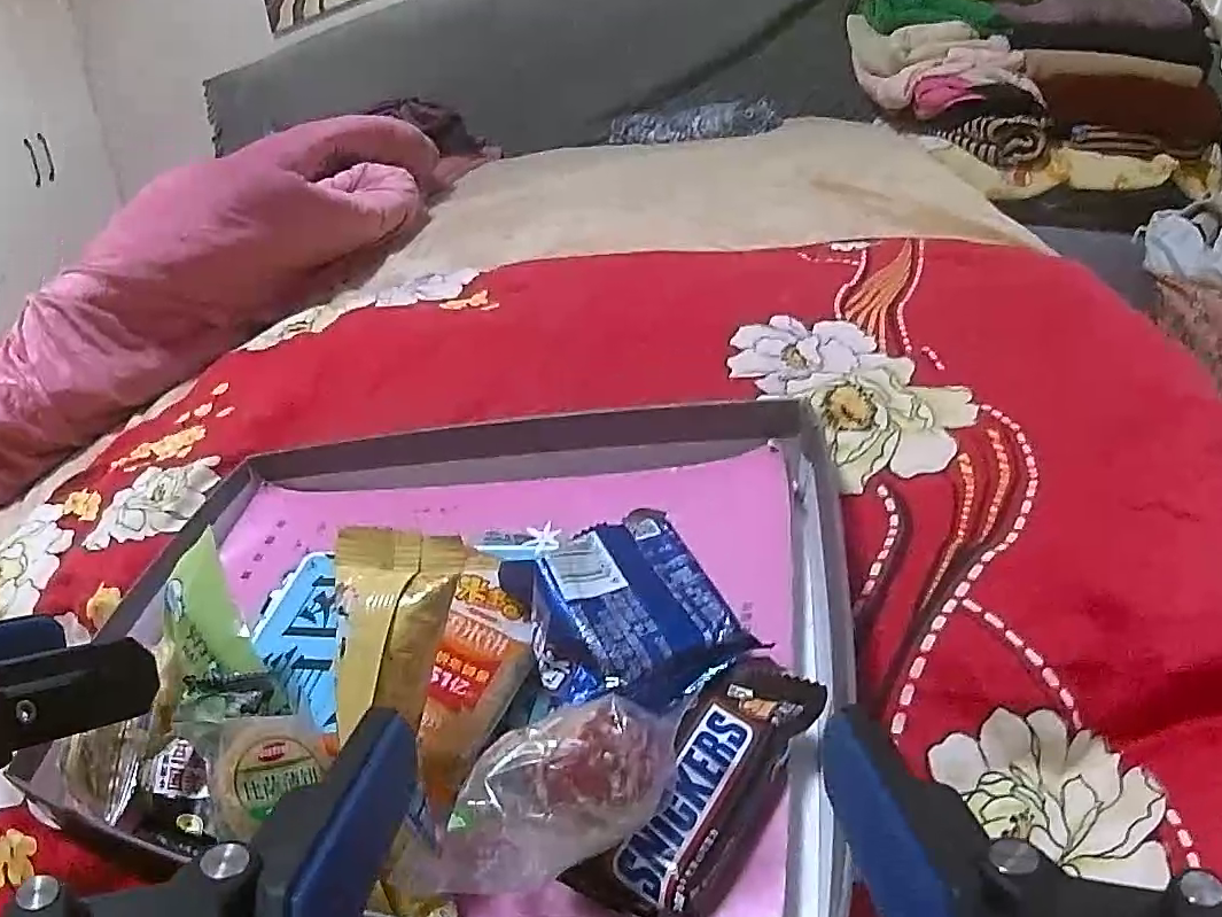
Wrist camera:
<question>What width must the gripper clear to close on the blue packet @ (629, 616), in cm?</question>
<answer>5.8 centimetres</answer>
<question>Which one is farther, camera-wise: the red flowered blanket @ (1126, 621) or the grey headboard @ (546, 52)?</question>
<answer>the grey headboard</answer>
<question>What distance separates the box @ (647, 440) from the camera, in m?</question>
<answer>0.312 metres</answer>
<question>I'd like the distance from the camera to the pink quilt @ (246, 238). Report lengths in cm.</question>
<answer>70.2 centimetres</answer>
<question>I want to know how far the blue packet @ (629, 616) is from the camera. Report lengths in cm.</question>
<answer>20.4 centimetres</answer>
